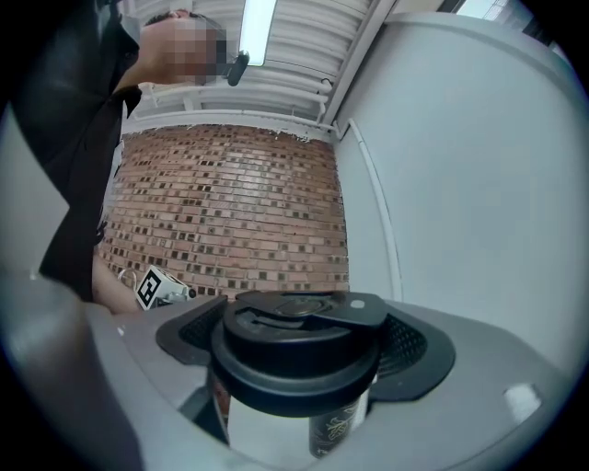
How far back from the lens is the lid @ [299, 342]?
About 2.4 in
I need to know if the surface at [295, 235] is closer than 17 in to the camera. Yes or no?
No
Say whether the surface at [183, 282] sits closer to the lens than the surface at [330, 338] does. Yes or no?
No
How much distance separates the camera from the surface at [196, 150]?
About 37.2 in
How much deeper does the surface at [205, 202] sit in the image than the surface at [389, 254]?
About 10.4 in
